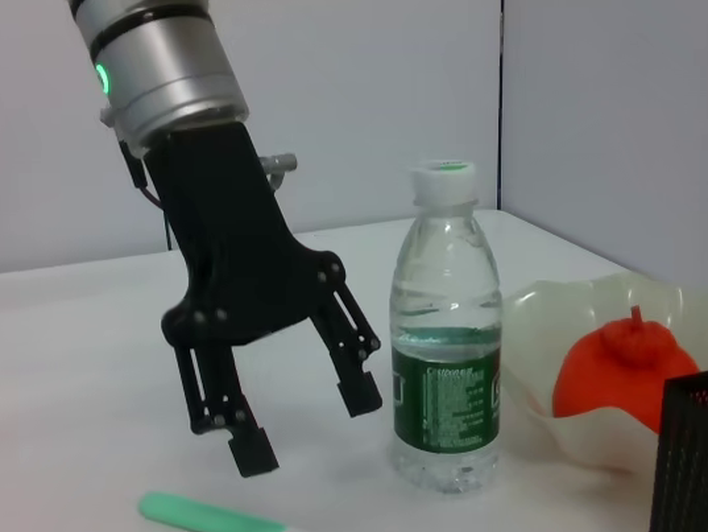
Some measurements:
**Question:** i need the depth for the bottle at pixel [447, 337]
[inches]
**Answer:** 16.0

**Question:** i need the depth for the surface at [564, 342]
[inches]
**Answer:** 22.0

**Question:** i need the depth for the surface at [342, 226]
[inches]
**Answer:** 36.7

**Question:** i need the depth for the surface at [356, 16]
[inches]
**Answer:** 33.6

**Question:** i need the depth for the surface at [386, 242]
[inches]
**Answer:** 34.2

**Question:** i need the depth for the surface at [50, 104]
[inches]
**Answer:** 31.3

